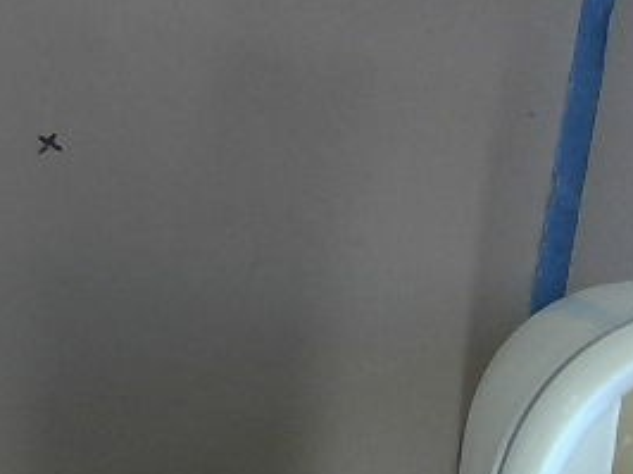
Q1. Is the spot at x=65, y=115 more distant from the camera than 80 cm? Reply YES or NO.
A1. NO.

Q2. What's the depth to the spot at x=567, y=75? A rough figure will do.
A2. Around 35 cm.

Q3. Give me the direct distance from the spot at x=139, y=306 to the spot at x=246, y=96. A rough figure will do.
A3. Around 8 cm.

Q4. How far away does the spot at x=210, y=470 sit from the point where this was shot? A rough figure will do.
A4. Around 36 cm.

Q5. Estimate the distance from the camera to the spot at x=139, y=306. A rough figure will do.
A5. Around 36 cm.

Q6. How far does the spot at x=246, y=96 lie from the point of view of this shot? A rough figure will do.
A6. Around 36 cm.

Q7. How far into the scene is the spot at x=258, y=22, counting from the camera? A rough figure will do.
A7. Around 35 cm.

